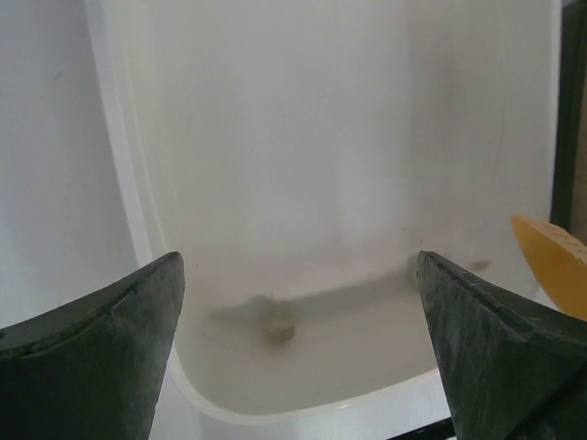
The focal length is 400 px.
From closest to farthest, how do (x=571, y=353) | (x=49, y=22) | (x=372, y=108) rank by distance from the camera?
(x=571, y=353)
(x=49, y=22)
(x=372, y=108)

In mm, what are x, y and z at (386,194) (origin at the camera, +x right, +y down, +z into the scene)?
(89, -25, 381)

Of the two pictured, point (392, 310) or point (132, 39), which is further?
point (392, 310)

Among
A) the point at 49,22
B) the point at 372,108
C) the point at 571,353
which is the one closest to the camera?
the point at 571,353

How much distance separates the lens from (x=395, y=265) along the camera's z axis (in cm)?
40.1

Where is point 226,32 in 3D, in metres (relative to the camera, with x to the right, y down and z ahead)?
(-0.052, -0.146, 0.308)

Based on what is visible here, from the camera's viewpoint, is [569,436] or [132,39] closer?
[569,436]

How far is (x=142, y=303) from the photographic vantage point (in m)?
0.114

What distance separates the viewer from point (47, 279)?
1.009ft

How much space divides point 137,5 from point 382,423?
46.0 centimetres

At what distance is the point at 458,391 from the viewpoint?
0.365 ft

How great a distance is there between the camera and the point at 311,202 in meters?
0.359

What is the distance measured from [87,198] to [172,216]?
6.3cm

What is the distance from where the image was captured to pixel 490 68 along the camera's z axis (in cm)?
35.3

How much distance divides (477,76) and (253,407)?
13.63 inches

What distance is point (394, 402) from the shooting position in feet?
1.440

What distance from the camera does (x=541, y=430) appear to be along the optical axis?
0.240 feet

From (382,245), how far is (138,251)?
23.6 cm

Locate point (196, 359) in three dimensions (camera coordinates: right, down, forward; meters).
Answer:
(-0.071, 0.102, 0.297)

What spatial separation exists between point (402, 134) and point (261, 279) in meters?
0.189

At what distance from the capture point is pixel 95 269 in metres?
0.317

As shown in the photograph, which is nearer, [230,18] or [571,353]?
[571,353]

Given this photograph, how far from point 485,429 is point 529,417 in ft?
0.072
